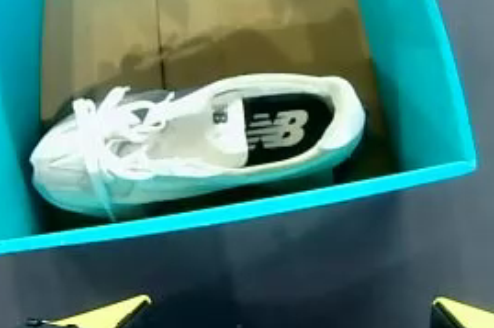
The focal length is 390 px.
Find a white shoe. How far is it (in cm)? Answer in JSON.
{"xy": [201, 136], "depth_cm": 26.2}
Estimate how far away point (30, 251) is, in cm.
33.6
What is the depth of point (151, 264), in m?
0.345
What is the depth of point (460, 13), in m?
0.396
